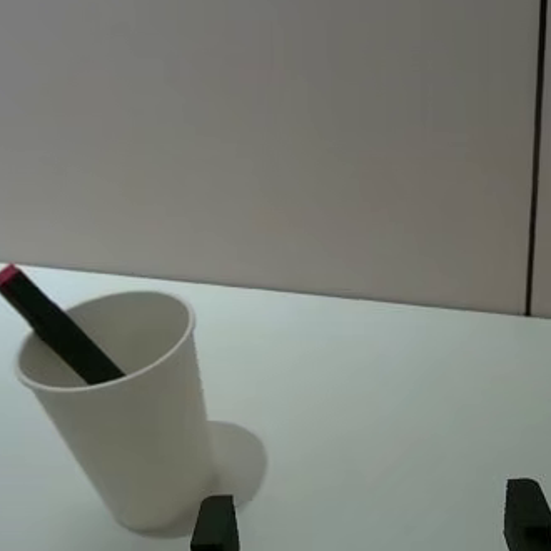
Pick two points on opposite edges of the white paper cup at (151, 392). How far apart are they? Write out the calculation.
Real size ≈ 7.5 cm
Edge pixels: (71, 448), (196, 362)
Size in pixels = √((196 − 71)² + (448 − 362)²) = 152 px
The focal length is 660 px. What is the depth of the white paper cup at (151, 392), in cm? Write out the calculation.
Distance = focal length × real size ÷ size in pixels = 660 × 7.5 ÷ 152 = 32.6 cm
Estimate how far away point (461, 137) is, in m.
0.445
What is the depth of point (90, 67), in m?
0.508
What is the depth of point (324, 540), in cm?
35.6
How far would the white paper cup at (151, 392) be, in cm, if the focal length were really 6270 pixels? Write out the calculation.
Distance = focal length × real size ÷ size in pixels = 6270 × 7.5 ÷ 152 = 309.4 cm
